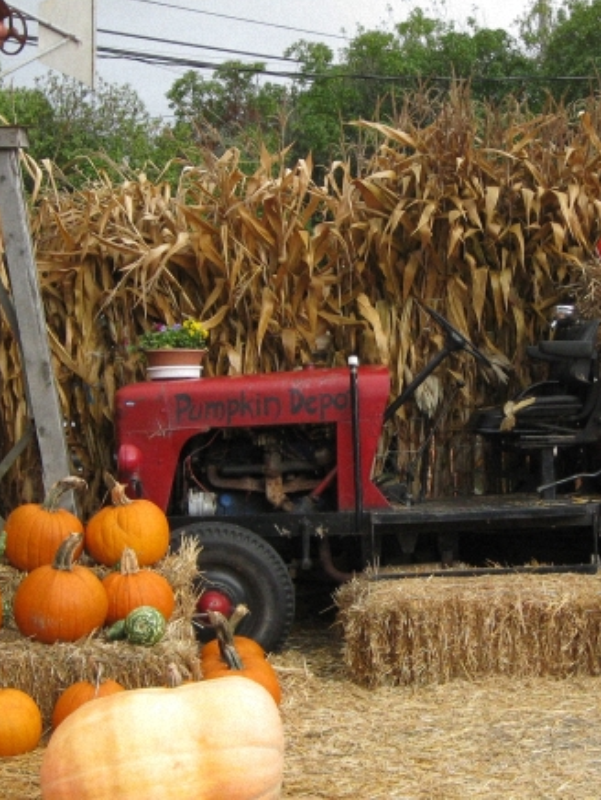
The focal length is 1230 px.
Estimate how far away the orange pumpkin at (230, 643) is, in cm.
567.6
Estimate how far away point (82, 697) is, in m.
4.89
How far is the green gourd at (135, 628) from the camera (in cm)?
510.2
